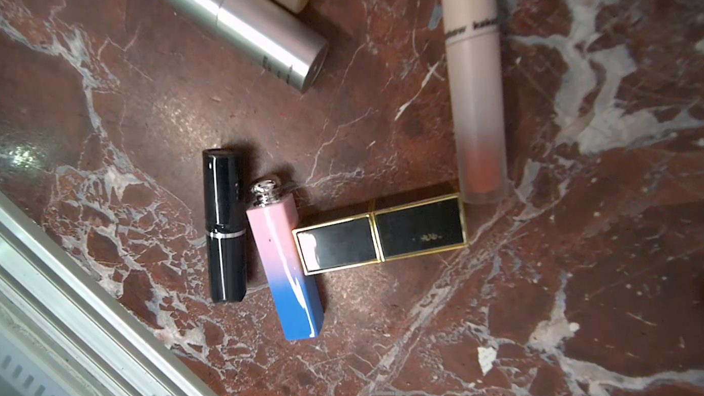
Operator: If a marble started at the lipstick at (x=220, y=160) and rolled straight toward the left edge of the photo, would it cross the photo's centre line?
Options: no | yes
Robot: no
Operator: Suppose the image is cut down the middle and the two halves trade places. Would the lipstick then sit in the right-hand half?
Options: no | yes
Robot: yes
